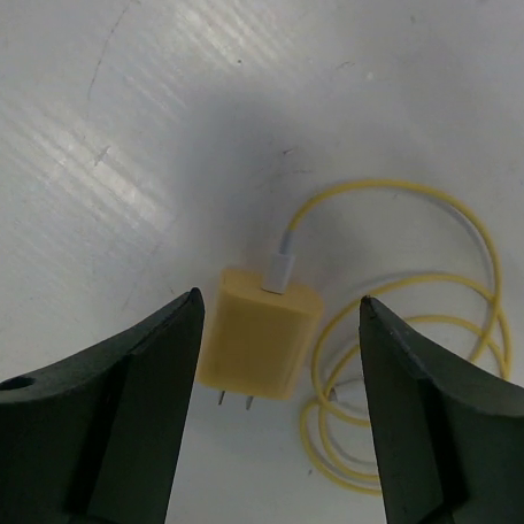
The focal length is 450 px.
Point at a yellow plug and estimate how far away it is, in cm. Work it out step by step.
Position in the image: (262, 329)
Edges: (245, 393), (272, 292)
Size in pixels = √((272 − 245)² + (393 − 292)²) = 105 px
Physical size ≈ 4.4 cm
Depth = focal length × physical size / size in pixels = 450 × 4.4 / 105 = 18.9 cm
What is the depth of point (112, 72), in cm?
16.5
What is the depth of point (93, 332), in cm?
19.5
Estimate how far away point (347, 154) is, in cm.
18.8
